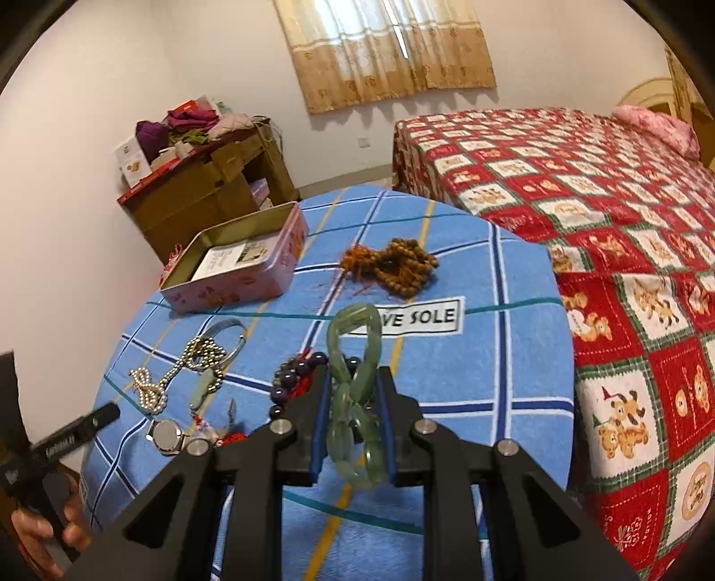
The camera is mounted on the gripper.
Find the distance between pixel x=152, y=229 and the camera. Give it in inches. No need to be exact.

46 in

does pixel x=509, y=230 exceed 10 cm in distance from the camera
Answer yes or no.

yes

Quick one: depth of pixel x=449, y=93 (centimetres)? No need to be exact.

156 cm

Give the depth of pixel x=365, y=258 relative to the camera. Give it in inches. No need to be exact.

10 in

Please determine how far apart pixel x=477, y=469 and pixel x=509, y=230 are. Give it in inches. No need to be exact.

12 in

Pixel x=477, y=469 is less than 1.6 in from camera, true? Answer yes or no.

no

